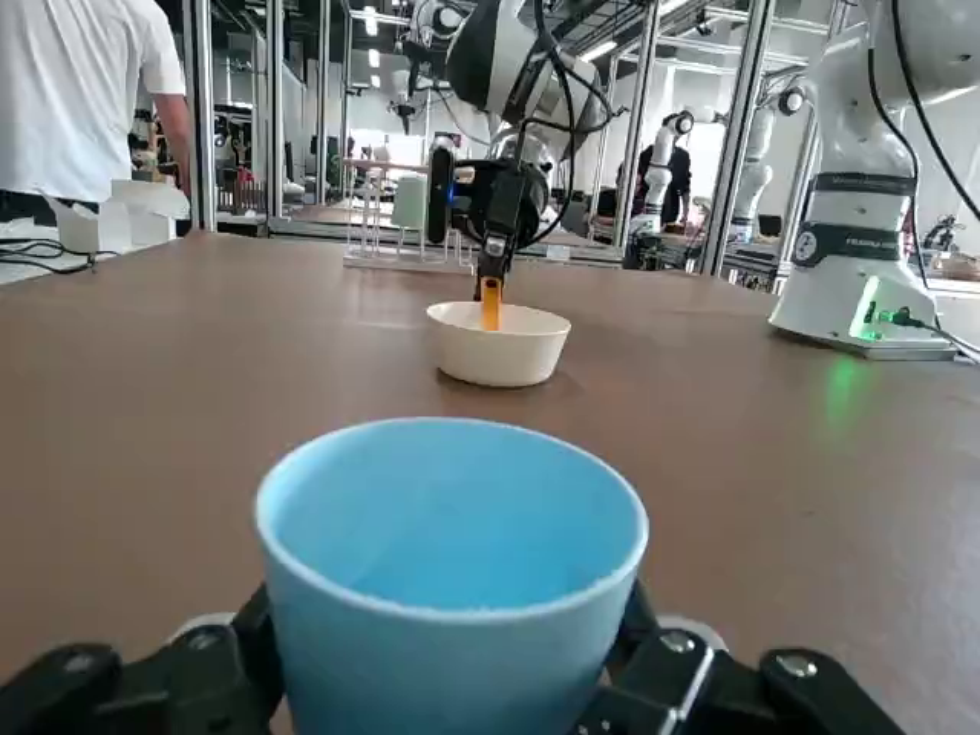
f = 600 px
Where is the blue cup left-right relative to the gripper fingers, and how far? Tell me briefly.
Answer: 0.1 inches to the left, approximately.
